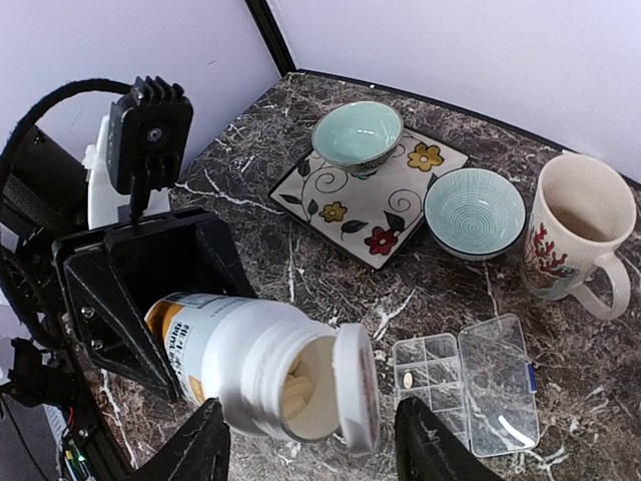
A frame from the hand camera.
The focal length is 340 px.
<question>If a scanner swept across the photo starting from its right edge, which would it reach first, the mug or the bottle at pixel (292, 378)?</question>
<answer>the mug</answer>
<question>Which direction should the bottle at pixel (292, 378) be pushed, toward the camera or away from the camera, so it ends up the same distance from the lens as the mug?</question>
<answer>away from the camera</answer>
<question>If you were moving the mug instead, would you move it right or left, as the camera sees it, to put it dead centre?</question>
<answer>left</answer>
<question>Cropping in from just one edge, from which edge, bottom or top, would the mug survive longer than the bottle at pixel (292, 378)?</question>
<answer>bottom</answer>
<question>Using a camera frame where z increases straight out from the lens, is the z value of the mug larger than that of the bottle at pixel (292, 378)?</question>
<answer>yes</answer>
